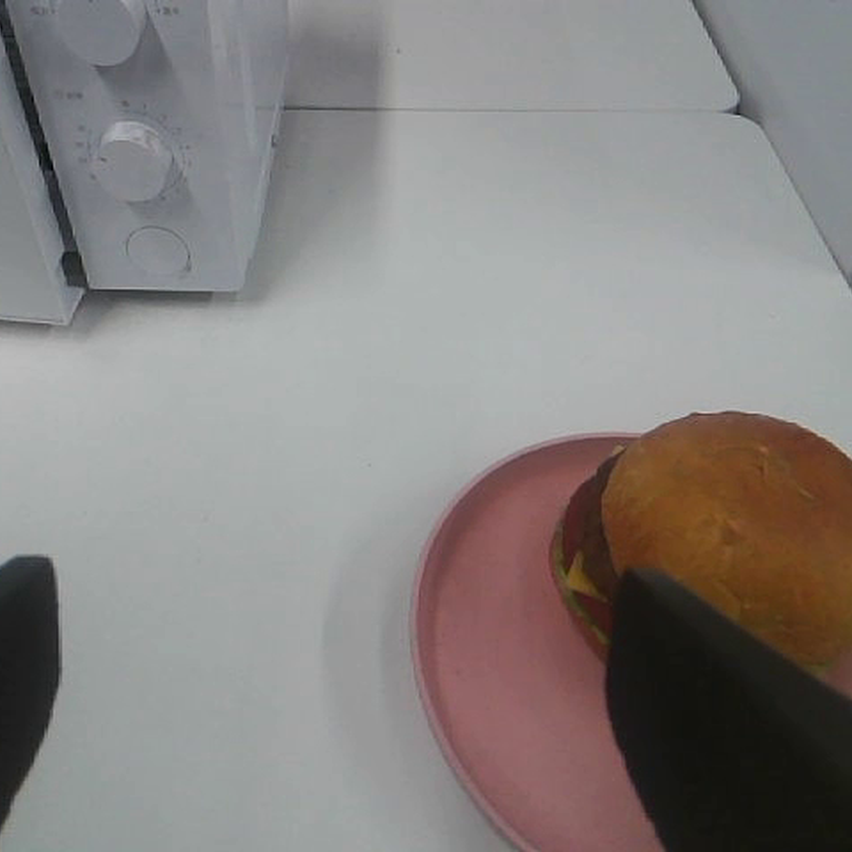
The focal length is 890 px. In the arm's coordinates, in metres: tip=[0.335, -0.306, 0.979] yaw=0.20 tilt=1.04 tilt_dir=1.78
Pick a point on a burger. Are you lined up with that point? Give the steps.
Burger: at (742, 524)
Where the gripper would land if lowered vertically: below the picture
Error right in the picture ≈ 0.135 m
Error up in the picture ≈ 0.099 m
Picture right, in the arm's axes = (cos(yaw), sin(yaw)) = (cos(0.20), sin(0.20)) = (0.980, 0.199)
Picture up, in the arm's axes = (-sin(yaw), cos(yaw)) = (-0.199, 0.980)
Move = error right × picture right + error up × picture up = 0.135 × (0.980, 0.199) + 0.099 × (-0.199, 0.980) = (0.113, 0.124) m
New position = tip + move = (0.335, -0.306) + (0.113, 0.124) = (0.448, -0.182) m
Distance to move = √(0.113² + 0.124²) = 0.168 m
Lined up (within 0.02 m)? 0.168 ≥ 0.02, so no
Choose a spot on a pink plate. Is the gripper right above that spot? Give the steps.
Pink plate: at (503, 657)
Where the gripper would land if lowered vertically: below the picture
Error right in the picture ≈ 0.067 m
Error up in the picture ≈ 0.090 m
Picture right, in the arm's axes = (cos(yaw), sin(yaw)) = (cos(0.20), sin(0.20)) = (0.980, 0.199)
Picture up, in the arm's axes = (-sin(yaw), cos(yaw)) = (-0.199, 0.980)
Move = error right × picture right + error up × picture up = 0.067 × (0.980, 0.199) + 0.090 × (-0.199, 0.980) = (0.048, 0.102) m
New position = tip + move = (0.335, -0.306) + (0.048, 0.102) = (0.383, -0.204) m
Distance to move = √(0.048² + 0.102²) = 0.113 m
Lined up (within 0.02 m)? 0.113 ≥ 0.02, so no
